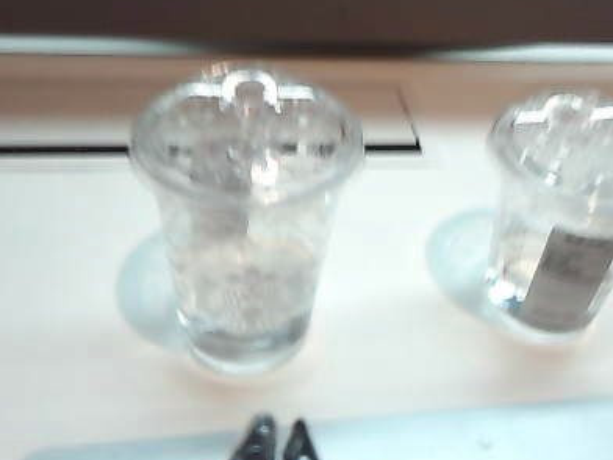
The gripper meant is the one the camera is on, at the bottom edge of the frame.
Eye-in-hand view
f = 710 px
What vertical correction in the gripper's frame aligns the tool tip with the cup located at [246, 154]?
5.8 cm down
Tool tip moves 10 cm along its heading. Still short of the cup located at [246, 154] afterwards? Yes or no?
Yes
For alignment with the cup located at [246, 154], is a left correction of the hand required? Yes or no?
Yes
